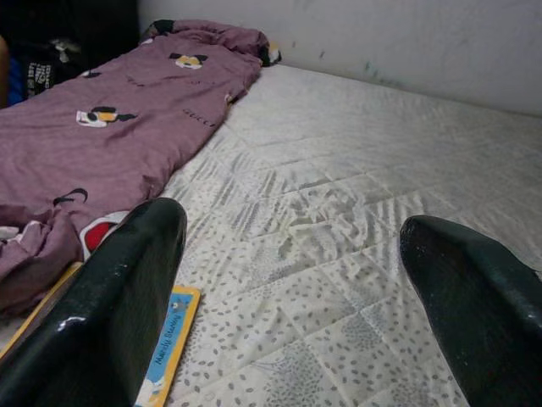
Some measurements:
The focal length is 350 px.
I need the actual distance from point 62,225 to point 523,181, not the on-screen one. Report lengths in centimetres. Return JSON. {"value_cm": 101.6}
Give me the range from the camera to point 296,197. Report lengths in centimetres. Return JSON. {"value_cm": 68.5}
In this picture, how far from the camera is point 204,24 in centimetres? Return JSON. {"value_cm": 131.9}
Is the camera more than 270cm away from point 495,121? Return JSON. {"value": false}
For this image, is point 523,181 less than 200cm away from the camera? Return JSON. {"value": true}
